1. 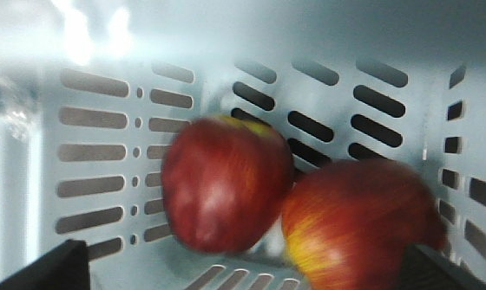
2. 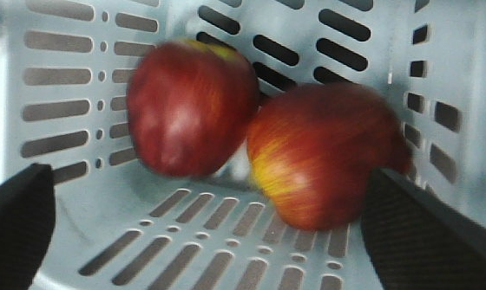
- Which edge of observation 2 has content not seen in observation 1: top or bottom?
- Bottom
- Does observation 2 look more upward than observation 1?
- No
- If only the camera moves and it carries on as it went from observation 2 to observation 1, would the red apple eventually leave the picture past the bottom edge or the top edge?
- The bottom edge
